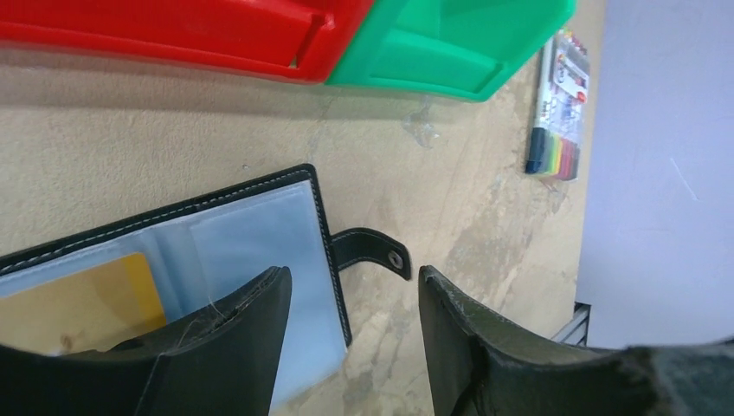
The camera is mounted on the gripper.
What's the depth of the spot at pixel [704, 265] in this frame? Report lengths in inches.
16.8 inches
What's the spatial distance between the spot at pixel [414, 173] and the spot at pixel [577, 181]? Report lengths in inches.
12.3 inches
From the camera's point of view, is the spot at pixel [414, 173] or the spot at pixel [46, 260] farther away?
the spot at pixel [414, 173]
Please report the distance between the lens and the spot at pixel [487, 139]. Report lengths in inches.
11.6 inches
